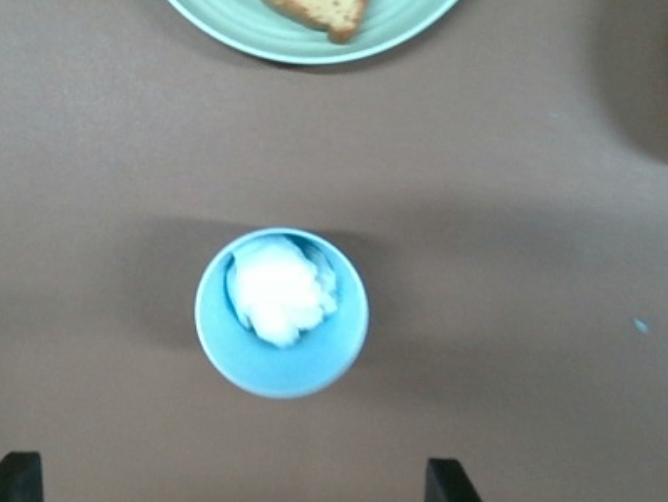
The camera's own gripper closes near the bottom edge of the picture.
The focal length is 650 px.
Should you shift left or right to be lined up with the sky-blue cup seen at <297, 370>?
right
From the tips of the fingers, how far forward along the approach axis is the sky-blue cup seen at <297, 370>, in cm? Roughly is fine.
16
